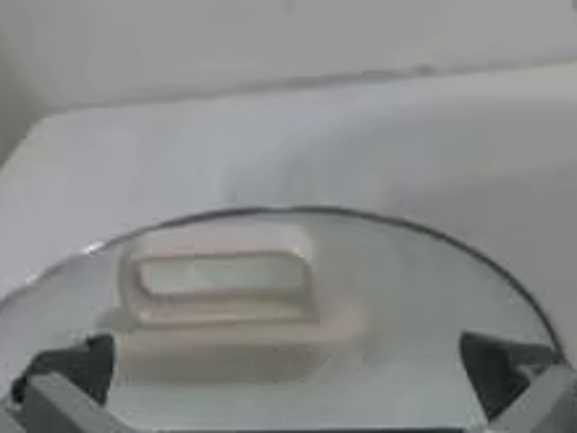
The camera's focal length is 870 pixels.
Input: how far away is the point at <9, 22> from the camera in this shot
In cm, please. Just the number.
Output: 69.3
Input: farther from camera: the point at <19, 64> or the point at <407, 245>?
Output: point at <19, 64>
Input: Find the depth of the point at <106, 119>. In cm, please. Just the number.
Output: 69.7
Input: Checking: how far is the point at <497, 292> from my camera right now (cm)? Just the number.
Output: 42.1
Input: Does the point at <106, 164> fall at a range of less than 40 cm from the camera?
Output: no
Input: For this image, determine the depth of the point at <567, 237>. In cm, please. Just the number.
Output: 46.5
Input: Kindly provide the distance between the point at <567, 237> and the point at <9, 22>. In cm, please. Just the number.
Output: 47.3
